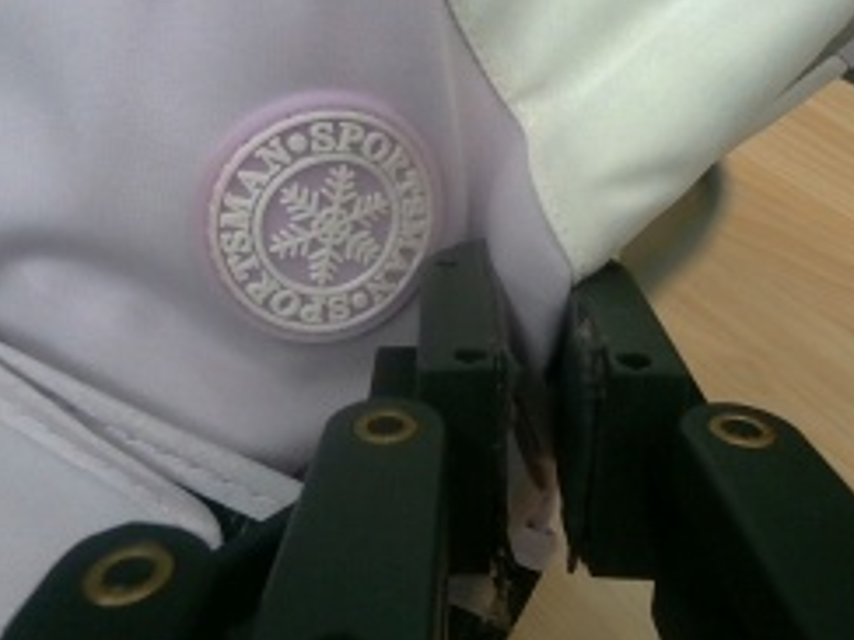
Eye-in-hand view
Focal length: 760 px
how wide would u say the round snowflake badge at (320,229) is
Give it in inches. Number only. 1.0
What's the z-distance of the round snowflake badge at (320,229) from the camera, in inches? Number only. 3.6
